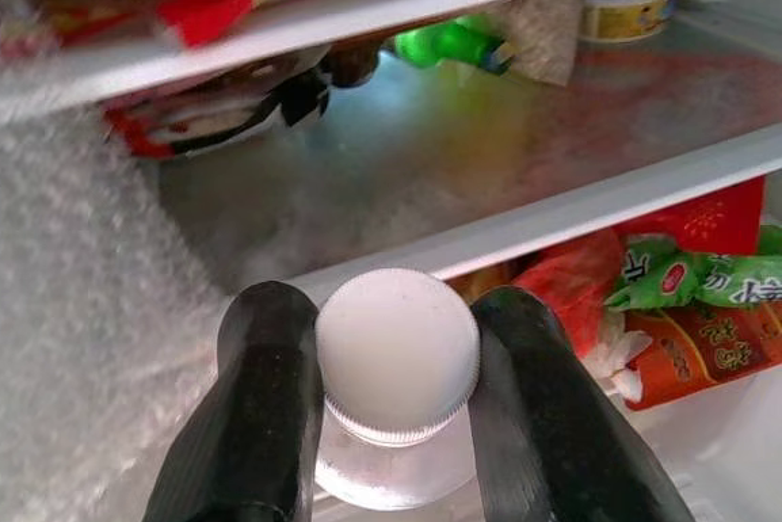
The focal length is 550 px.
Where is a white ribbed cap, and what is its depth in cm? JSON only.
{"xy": [395, 330], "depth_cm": 8.9}
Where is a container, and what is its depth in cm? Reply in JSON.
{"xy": [626, 4], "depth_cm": 46.8}
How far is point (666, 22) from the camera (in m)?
0.495
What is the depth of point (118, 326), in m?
0.205
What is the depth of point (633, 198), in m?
0.350
